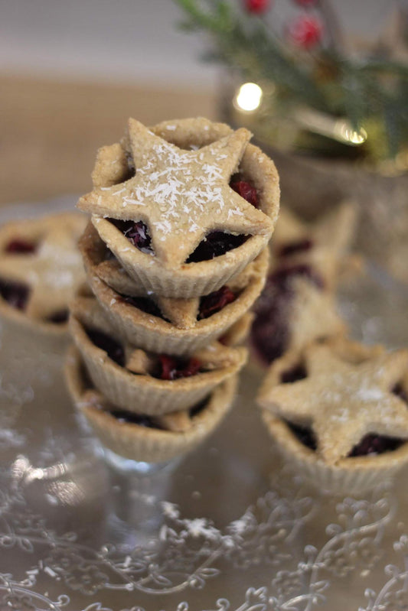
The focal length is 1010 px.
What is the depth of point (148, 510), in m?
0.440
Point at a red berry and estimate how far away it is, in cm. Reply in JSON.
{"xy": [177, 367], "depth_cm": 39.5}
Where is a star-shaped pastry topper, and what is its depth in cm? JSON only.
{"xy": [180, 194], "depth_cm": 35.3}
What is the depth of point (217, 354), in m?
0.394
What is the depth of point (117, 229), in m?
0.353
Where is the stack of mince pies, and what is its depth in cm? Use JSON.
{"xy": [168, 284], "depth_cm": 35.1}
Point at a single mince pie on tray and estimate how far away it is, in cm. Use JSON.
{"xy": [184, 204], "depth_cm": 35.1}
